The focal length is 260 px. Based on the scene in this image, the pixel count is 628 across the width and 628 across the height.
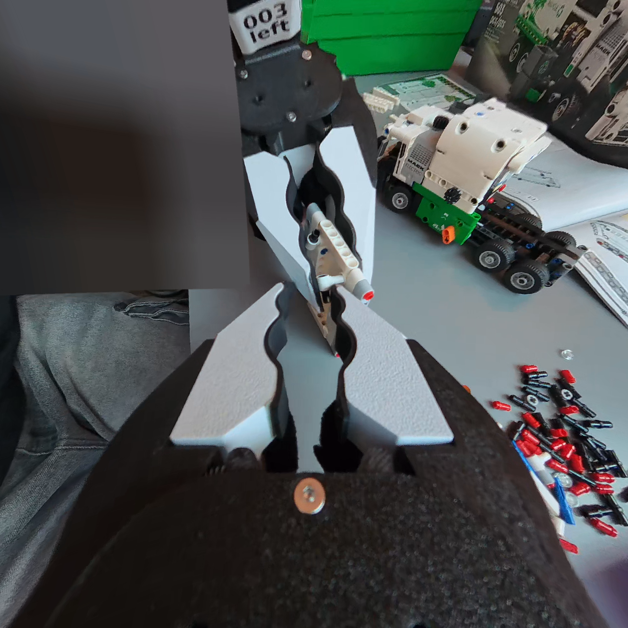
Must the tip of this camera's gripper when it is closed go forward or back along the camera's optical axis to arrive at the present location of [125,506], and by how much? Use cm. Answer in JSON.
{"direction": "back", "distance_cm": 10.1}

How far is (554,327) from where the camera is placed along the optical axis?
0.227 meters

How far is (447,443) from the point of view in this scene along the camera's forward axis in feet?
0.205

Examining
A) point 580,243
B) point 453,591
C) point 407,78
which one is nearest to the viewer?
point 453,591

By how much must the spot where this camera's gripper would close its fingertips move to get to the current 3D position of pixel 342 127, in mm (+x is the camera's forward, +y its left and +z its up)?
(6, -18, 97)

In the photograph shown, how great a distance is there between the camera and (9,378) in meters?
0.278

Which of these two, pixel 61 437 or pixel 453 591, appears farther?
pixel 61 437

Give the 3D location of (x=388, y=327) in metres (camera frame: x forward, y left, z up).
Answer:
(0.100, -0.028, -0.005)

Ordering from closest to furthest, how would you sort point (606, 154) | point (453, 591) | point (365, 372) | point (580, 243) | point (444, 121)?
point (453, 591), point (365, 372), point (444, 121), point (580, 243), point (606, 154)

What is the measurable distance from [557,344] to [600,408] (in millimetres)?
51

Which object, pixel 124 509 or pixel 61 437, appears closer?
pixel 124 509

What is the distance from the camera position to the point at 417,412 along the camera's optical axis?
0.069m

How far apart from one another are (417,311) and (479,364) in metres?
0.062

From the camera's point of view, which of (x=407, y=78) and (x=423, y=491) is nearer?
(x=423, y=491)

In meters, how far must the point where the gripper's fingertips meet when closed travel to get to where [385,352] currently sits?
0.074

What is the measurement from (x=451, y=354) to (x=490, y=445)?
16.6cm

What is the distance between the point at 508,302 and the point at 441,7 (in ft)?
1.674

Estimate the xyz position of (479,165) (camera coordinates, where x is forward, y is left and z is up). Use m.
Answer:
(0.208, -0.130, 0.117)

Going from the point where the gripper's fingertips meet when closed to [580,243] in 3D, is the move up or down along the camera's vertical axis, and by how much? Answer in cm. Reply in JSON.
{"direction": "up", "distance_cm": 5.5}

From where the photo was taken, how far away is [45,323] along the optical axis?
31.5cm

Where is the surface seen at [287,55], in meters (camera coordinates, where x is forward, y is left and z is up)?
(0.160, 0.016, 0.157)

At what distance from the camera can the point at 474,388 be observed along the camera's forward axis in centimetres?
19.9

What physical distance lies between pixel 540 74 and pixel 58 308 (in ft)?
2.396

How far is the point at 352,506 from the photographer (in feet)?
0.158

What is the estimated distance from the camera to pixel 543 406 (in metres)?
0.193

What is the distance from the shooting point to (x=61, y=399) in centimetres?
29.9

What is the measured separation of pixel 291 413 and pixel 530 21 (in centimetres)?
61.7
